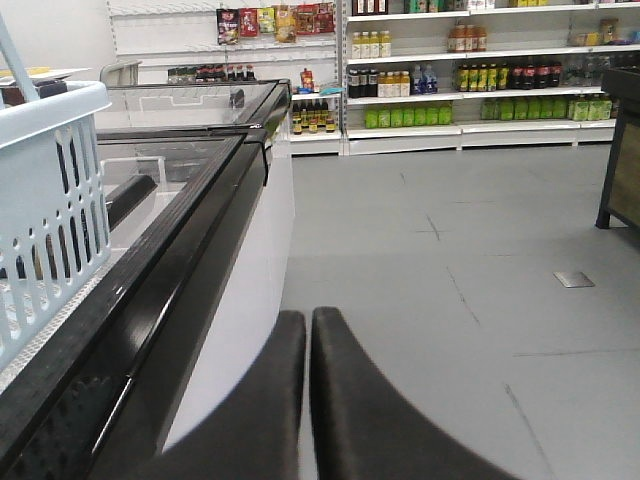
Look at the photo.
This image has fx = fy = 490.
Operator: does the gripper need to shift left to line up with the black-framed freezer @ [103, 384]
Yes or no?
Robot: Yes.
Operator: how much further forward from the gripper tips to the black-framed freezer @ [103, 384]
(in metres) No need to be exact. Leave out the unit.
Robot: 0.13
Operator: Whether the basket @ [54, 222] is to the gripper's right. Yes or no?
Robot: No.
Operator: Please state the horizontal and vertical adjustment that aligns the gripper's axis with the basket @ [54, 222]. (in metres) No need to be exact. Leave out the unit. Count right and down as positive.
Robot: -0.17, 0.06
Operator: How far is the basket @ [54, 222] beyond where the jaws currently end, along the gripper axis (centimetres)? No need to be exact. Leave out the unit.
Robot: 21
